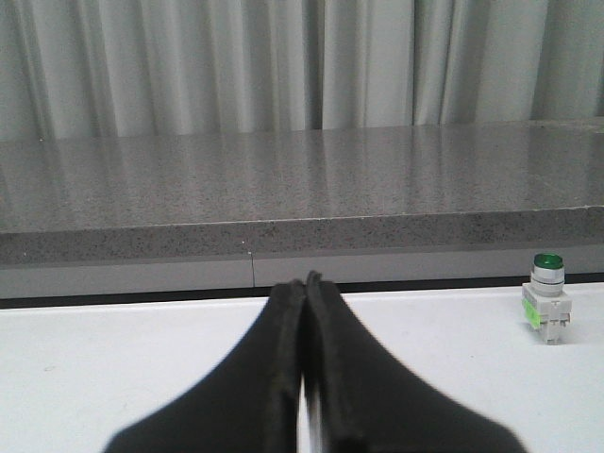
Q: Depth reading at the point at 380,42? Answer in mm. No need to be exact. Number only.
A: 1071
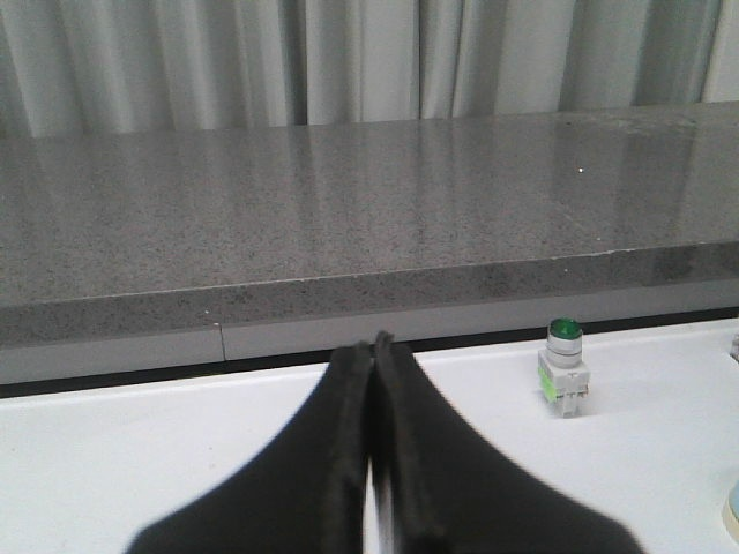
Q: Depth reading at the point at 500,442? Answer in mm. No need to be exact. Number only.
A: 452
